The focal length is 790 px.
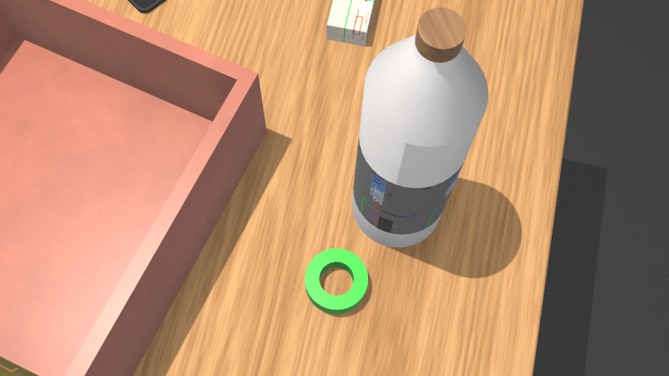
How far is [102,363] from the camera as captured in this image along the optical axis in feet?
2.024

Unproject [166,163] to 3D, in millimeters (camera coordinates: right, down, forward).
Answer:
(-167, -25, 781)

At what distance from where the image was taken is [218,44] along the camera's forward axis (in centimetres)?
83.6

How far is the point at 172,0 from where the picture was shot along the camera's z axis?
85.5cm

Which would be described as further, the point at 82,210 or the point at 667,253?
the point at 667,253

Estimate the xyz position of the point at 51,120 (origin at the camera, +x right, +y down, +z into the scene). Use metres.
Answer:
(-0.287, -0.068, 0.796)

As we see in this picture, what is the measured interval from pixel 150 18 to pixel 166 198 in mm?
211

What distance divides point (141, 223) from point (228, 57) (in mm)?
201

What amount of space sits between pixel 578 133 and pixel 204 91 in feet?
3.183

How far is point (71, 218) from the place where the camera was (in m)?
0.758

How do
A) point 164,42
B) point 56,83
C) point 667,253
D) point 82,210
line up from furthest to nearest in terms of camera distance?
point 667,253 > point 56,83 > point 82,210 > point 164,42

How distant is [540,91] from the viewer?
821mm

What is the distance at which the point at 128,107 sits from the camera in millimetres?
803

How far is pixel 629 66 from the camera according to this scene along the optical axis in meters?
1.565

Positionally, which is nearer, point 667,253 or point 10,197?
point 10,197

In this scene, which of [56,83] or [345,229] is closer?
[345,229]

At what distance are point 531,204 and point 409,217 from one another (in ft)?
0.537

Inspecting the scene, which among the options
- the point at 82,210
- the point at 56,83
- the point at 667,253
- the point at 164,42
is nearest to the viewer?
the point at 164,42

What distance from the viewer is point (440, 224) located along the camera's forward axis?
76.5 cm

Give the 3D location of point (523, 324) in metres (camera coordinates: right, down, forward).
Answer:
(0.175, 0.126, 0.730)

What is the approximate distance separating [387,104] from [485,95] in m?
0.072

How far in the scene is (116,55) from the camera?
0.757m

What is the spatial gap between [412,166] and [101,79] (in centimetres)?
39.5
